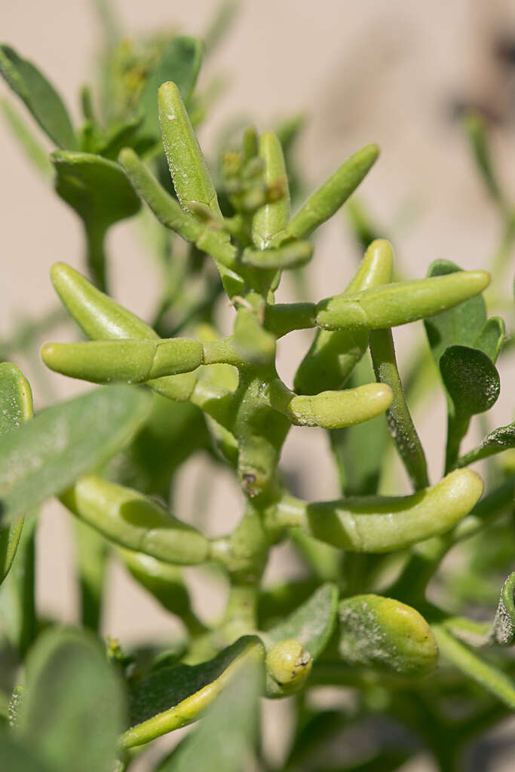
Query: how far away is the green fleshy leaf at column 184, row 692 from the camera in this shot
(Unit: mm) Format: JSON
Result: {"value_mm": 135}
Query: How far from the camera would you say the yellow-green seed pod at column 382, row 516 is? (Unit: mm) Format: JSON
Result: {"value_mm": 136}
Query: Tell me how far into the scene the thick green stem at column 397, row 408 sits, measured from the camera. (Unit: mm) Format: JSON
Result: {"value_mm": 134}
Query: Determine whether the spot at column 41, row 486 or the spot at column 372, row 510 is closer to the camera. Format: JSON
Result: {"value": "spot at column 41, row 486"}
